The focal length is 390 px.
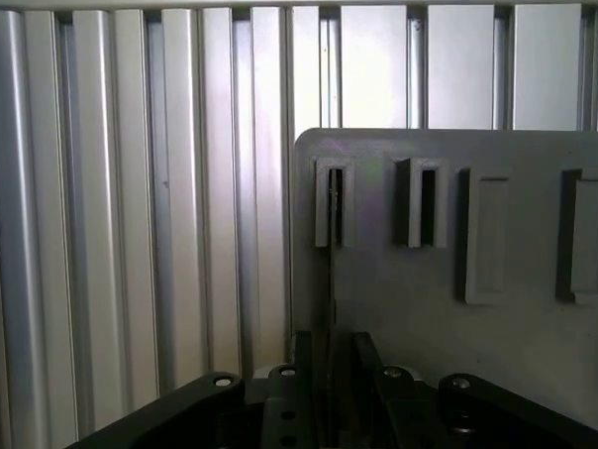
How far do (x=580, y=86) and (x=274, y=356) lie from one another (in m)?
0.192

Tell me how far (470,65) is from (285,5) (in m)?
0.089

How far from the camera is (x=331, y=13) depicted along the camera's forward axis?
0.582ft

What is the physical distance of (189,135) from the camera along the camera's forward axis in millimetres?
180

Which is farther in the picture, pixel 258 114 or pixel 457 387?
pixel 258 114

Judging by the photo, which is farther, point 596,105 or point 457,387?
point 596,105

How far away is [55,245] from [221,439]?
0.451 ft

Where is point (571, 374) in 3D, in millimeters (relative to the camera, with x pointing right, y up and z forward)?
(127, -70, 178)

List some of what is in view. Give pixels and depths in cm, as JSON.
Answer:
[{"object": "slotted grey block", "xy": [348, 205], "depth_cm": 15.0}, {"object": "ribbed aluminium table", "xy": [135, 230], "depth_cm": 18.3}, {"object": "fixture plate", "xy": [431, 318], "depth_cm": 17.6}]

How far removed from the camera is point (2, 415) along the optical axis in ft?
0.620

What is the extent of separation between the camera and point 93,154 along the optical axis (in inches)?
7.12

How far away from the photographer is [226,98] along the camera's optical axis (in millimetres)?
180

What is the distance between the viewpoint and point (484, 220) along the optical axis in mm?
164

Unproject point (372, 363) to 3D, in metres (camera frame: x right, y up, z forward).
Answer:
(0.023, -0.043, 0.119)

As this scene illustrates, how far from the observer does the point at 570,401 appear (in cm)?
17.9

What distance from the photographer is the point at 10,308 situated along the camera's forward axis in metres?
0.185

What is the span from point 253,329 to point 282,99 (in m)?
0.109
